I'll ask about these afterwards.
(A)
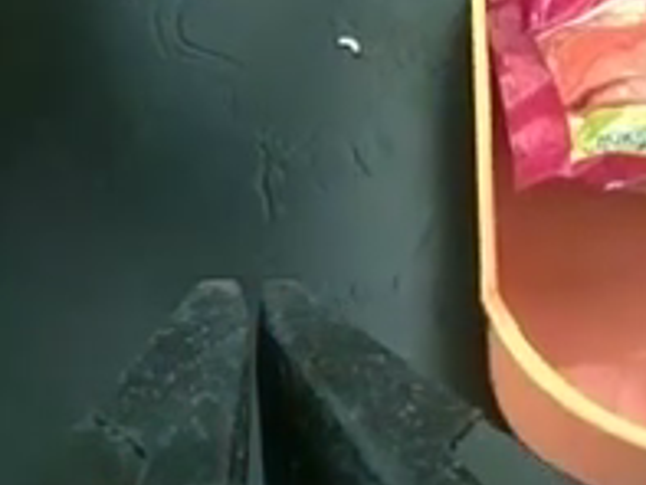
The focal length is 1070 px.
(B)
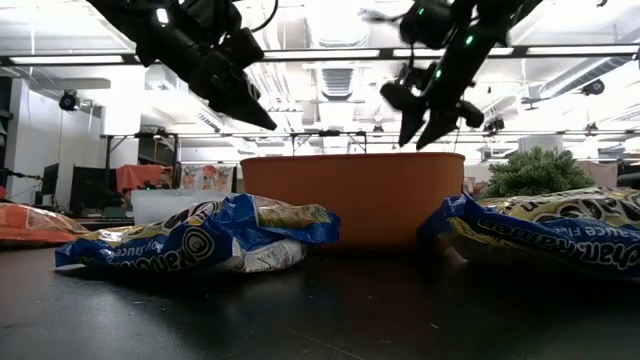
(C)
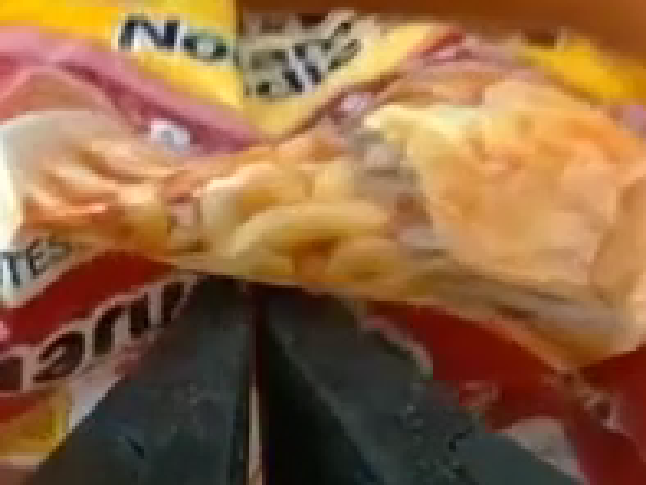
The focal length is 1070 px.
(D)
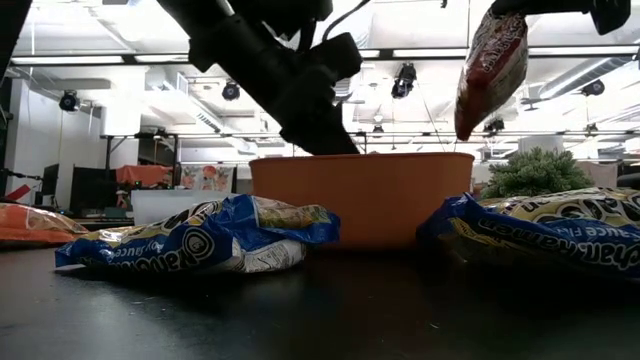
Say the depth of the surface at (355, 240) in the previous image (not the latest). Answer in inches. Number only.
4.2
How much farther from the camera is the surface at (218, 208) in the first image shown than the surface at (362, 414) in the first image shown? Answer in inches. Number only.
8.4
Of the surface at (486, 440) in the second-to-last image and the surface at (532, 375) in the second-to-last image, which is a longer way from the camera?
surface at (532, 375) in the second-to-last image
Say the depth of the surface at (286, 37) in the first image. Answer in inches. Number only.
12.5
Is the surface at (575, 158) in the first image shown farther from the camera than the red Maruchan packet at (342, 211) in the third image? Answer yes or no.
Yes.
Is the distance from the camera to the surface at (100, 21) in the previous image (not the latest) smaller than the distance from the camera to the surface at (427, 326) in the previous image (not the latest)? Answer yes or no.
No.
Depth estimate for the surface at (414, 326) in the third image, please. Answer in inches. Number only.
4.6
